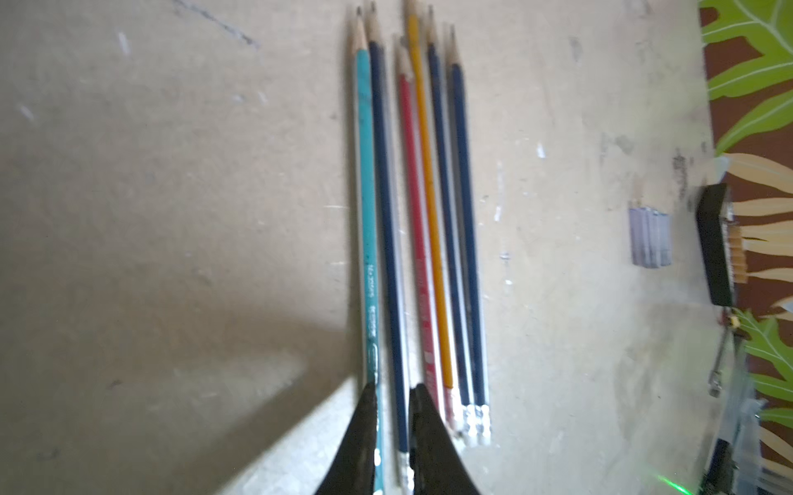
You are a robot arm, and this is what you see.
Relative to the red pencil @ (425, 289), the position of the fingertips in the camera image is lower.
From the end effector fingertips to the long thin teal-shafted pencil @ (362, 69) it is 11.3 cm.
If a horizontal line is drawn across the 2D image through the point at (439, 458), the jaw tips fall above it.
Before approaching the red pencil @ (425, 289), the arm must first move 1.3 cm right and 1.8 cm up.
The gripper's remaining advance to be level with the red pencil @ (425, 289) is 3.6 cm.
